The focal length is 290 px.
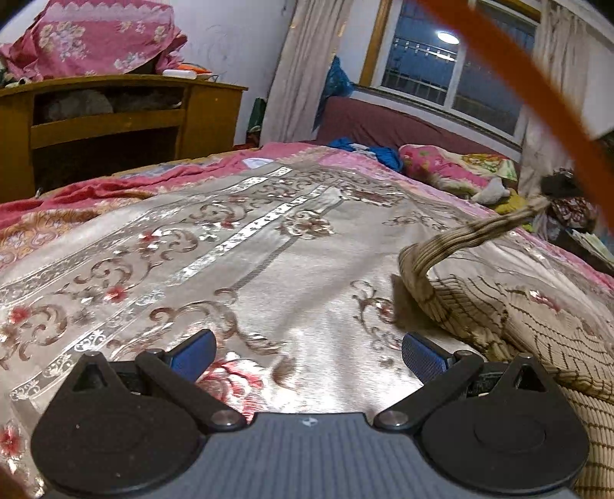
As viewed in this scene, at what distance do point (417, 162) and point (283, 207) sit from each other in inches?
57.52

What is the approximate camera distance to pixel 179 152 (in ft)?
3.354

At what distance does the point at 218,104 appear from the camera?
3.570 feet

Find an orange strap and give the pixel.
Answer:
(537, 103)

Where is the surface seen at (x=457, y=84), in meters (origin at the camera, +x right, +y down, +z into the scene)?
(1.221, -1.505, 1.790)

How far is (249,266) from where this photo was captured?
11.39 inches

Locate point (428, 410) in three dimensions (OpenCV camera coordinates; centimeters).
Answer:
(3.0, 3.6, 6.1)

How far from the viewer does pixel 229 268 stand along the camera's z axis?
0.280 meters

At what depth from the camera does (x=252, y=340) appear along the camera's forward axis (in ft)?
0.682

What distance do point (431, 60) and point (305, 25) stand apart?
109.0 centimetres

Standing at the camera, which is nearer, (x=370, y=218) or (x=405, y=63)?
(x=370, y=218)

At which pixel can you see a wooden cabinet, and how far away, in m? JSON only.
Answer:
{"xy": [115, 118], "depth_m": 0.672}

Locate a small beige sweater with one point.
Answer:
[510, 319]

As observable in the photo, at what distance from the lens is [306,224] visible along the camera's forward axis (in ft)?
1.362

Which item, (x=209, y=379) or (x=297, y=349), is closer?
(x=209, y=379)

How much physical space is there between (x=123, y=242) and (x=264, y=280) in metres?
0.171

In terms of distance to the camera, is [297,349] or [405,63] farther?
[405,63]

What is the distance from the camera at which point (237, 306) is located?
0.236 metres

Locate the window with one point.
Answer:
[453, 57]

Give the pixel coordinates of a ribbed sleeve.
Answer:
[460, 236]

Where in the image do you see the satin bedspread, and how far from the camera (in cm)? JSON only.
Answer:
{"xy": [238, 268], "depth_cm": 28.3}

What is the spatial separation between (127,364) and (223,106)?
132.5 centimetres

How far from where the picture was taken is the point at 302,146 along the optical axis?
1139 mm
